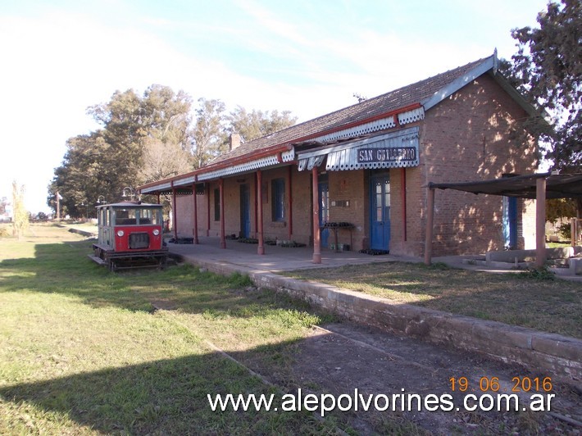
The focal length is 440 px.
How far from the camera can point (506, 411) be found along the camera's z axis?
11.5 feet

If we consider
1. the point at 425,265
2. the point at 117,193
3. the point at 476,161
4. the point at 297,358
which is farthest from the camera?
the point at 117,193

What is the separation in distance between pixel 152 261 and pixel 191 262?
1.34 metres

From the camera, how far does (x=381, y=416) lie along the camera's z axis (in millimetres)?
3463

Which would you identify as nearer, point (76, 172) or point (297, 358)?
point (297, 358)

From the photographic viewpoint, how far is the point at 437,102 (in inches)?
431

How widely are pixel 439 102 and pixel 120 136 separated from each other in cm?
4035

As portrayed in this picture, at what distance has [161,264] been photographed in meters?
12.8

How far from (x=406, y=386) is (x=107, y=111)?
49695mm

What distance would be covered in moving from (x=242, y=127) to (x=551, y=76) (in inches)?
1782

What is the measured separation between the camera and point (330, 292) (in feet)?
22.4

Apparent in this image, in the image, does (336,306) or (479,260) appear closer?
(336,306)

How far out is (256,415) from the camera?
11.6ft

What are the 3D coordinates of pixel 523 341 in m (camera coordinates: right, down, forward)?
(2.28, 1.21, 4.28)

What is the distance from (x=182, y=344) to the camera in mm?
5344

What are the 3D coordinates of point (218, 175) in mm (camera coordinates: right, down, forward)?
(-2481, -1444, 14945)

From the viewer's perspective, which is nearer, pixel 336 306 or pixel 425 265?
pixel 336 306

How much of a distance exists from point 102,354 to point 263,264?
5977 millimetres

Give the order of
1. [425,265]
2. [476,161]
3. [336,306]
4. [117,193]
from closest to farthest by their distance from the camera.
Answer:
[336,306], [425,265], [476,161], [117,193]

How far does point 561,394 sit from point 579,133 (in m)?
10.7

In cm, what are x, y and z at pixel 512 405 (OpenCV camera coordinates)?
(182, 154, 359)

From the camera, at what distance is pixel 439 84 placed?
1191cm

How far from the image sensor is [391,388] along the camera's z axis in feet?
13.2
